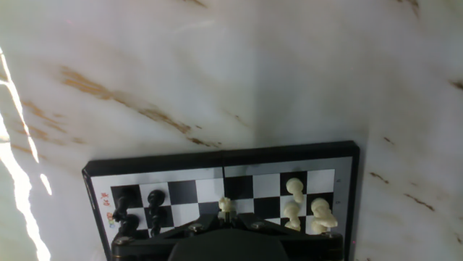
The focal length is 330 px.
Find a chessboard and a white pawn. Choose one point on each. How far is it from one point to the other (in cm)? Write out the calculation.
Chessboard: at (244, 175), depth ≈ 25.7 cm
White pawn: at (294, 185), depth ≈ 25.6 cm
Offset in the image plane ≈ 4.0 cm
Depth offset = 25.7 - 25.6 = 0.1 cm
Straight-line distance = √(offset in the image plane² + depth offset²) = √(4.0² + 0.1²) = 4.0 cm
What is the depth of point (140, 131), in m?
0.253
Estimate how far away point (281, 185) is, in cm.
26.2
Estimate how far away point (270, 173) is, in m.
0.257
